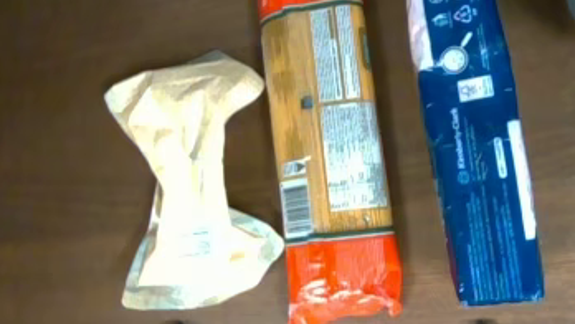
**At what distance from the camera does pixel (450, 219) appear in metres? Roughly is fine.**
It's about 0.33 m away.

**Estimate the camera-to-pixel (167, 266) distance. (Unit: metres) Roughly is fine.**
It's about 0.44 m away.

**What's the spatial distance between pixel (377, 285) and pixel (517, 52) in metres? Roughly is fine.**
It comes to 0.21 m.

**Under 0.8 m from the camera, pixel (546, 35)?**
Yes.

